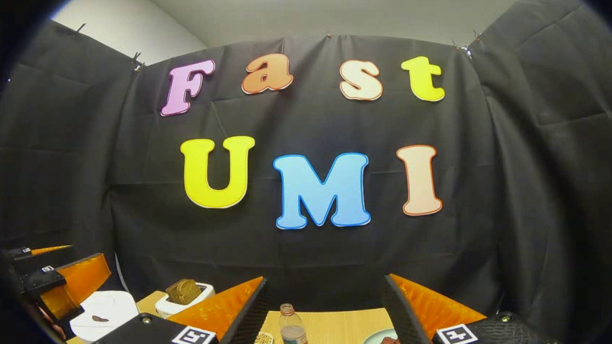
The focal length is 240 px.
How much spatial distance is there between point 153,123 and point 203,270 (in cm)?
77.5

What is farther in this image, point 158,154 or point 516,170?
point 158,154

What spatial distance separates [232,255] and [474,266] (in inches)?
39.00

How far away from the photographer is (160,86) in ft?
3.002

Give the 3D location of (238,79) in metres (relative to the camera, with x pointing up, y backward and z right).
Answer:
(0.489, -0.970, -0.321)

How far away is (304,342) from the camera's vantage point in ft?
1.353

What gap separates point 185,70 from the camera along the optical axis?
37.89 inches

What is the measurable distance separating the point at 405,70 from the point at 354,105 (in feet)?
1.218

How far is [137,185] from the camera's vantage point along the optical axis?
2.736 feet

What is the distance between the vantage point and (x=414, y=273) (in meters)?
0.739

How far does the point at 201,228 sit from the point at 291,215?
381 millimetres

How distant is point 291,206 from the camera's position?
2.772 ft

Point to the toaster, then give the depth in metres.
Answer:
(171, 307), 0.444 metres

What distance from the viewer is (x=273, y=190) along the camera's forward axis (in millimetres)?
865

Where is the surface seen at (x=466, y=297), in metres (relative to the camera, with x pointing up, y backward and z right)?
(-0.590, -0.658, 0.658)

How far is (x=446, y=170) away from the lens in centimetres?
81.9

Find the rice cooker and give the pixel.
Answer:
[105,314]

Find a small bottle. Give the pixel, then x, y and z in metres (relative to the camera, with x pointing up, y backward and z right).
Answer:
[294, 341], at (-0.441, -0.400, -0.039)

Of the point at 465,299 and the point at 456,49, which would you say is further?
the point at 456,49
